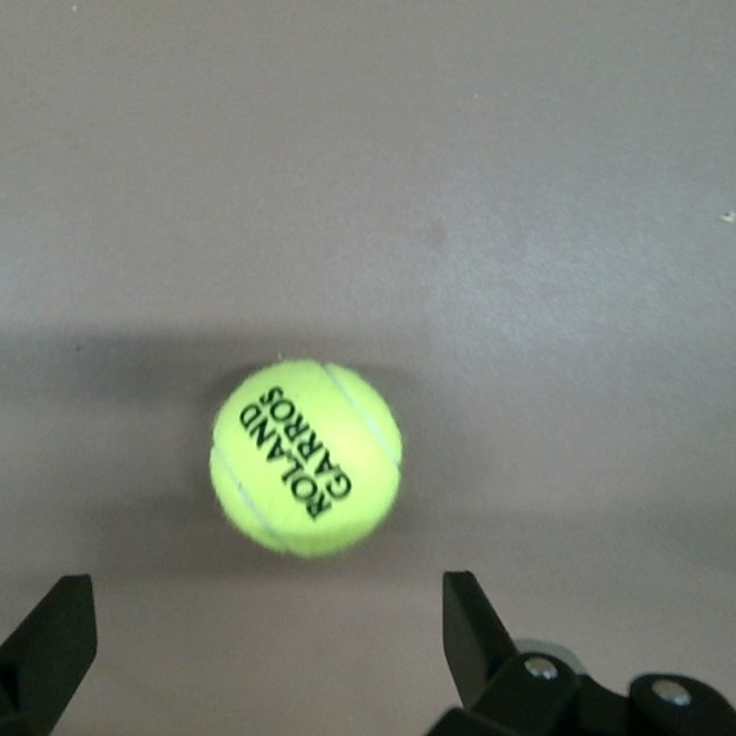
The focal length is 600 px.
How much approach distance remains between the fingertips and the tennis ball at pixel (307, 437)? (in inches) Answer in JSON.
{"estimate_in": 1.1}
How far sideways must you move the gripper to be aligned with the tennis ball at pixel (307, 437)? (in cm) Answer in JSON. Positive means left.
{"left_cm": -1.1}
